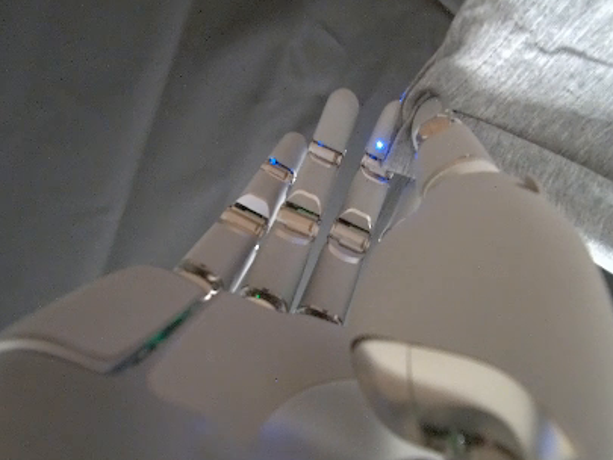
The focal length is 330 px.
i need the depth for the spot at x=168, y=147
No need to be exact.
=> The spot at x=168, y=147 sits about 40 centimetres away.
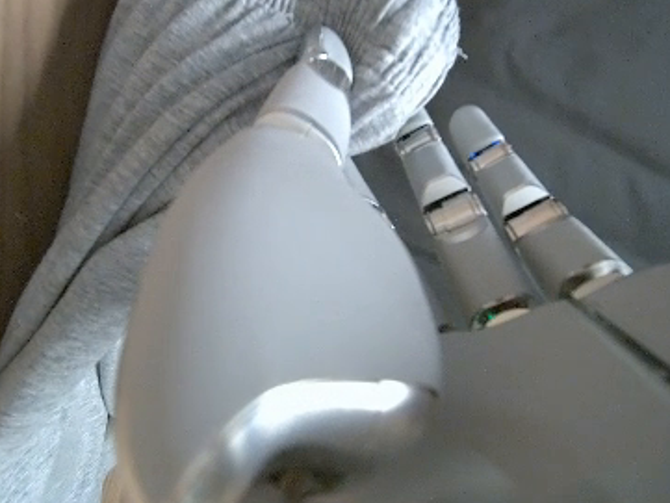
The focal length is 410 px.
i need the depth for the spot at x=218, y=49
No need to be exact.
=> The spot at x=218, y=49 sits about 13 centimetres away.
